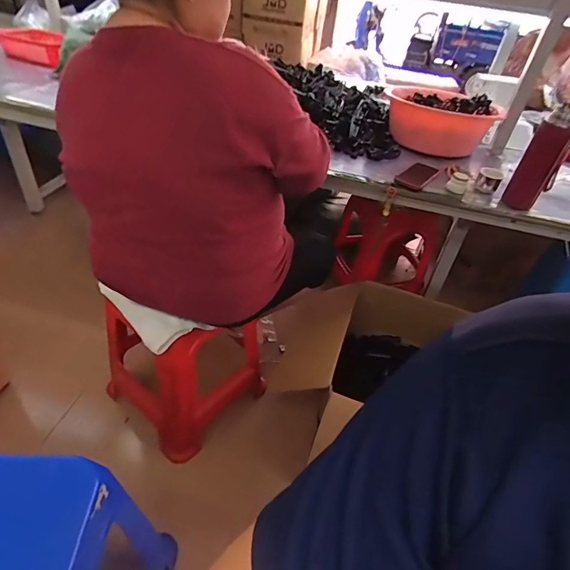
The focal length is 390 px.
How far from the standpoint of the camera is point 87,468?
60.1 centimetres

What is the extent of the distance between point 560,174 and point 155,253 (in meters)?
0.987

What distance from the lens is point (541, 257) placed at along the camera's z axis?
1.460 metres

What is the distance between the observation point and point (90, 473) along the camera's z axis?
23.47 inches

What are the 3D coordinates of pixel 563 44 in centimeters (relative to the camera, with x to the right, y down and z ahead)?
(80.1, -69.3, 112.9)

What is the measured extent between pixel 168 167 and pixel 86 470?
484 millimetres

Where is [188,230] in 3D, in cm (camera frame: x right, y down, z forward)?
(-17.2, -9.8, 70.2)

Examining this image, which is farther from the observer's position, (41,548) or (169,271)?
(169,271)

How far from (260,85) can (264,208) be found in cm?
21.2

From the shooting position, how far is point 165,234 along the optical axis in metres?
0.712

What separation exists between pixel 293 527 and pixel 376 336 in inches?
49.45

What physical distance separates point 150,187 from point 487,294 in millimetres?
1549

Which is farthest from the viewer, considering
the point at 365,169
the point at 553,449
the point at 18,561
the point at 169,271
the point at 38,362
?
the point at 38,362

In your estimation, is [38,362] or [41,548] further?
[38,362]

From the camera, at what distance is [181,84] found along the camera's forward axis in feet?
1.882

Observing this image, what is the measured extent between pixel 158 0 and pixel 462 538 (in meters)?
0.748

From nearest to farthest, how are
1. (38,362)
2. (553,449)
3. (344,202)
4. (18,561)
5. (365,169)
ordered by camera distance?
(553,449)
(18,561)
(365,169)
(38,362)
(344,202)

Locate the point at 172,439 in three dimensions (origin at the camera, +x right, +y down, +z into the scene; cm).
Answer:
(-32.5, 44.8, 113.5)

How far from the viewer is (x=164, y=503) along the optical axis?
1298 millimetres

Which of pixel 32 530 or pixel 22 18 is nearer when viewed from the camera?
pixel 32 530

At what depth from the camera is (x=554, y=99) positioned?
134.6 centimetres

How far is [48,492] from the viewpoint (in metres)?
0.573

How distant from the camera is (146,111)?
597mm
